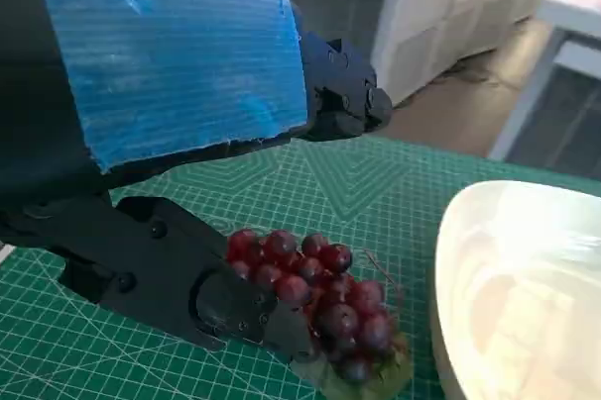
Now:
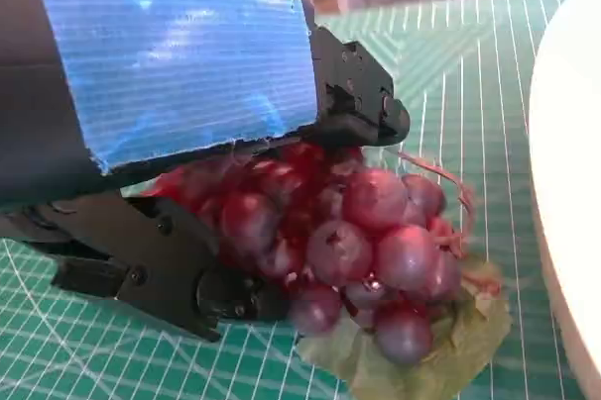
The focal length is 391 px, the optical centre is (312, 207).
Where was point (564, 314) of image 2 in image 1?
[442, 350]
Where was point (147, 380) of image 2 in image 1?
[185, 372]
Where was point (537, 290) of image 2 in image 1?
[421, 342]
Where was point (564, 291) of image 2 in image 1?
[444, 341]
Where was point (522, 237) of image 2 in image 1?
[416, 311]
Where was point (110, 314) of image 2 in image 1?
[147, 323]
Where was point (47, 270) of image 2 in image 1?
hidden
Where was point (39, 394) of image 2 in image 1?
[95, 376]
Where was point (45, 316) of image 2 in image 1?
[86, 318]
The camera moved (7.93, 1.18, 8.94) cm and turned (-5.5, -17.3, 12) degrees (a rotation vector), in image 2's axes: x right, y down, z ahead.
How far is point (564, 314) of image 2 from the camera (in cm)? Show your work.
Match in image 1: (442, 350)
Lens distortion: small
With the camera's turn undone = (442, 350) rotated by (5.5, 17.3, -12) degrees = (615, 282)
Disparity in x = 615 - 564 = 51 px
Pixels from centre = 615 - 312 = 303 px
Depth = (focal length · move right - pixels from centre · move ahead) / disparity = (391 · 7.93 - 303 · 8.94) / 51 = (3100.63 - 2708.82) / 51 = 391.81 / 51 = 7.7 cm
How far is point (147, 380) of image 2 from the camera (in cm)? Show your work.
Match in image 1: (185, 372)
Lens distortion: small
With the camera's turn undone = (185, 372) rotated by (5.5, 17.3, -12) degrees = (339, 333)
Disparity in x = 339 - 147 = 192 px
Pixels from centre = 339 - 312 = 27 px
Depth = (focal length · move right - pixels from centre · move ahead) / disparity = (391 · 7.93 - 27 · 8.94) / 192 = (3100.63 - 241.38) / 192 = 2859.25 / 192 = 14.9 cm
